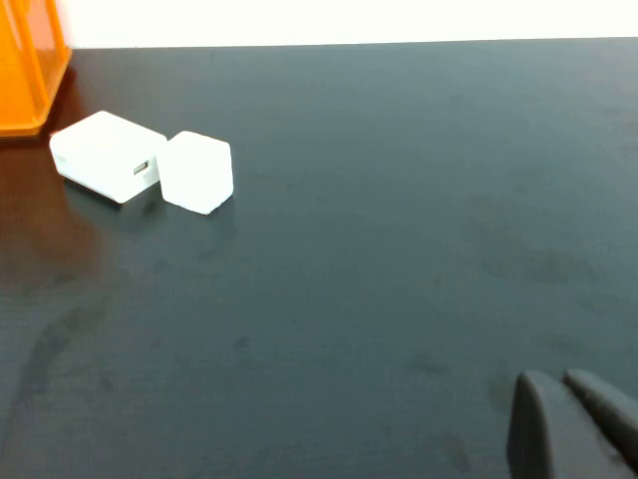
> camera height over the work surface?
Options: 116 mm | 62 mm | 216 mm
216 mm
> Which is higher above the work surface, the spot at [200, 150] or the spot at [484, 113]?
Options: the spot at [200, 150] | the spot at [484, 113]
the spot at [200, 150]
